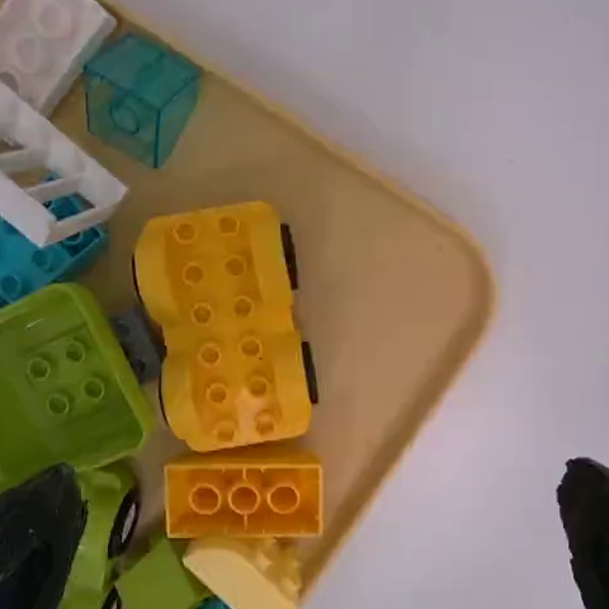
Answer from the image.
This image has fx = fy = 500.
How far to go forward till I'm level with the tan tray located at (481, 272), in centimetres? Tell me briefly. 13.3 cm more.
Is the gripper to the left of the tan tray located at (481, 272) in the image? yes
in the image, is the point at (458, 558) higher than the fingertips No.
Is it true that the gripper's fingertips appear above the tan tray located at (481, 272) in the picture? No.
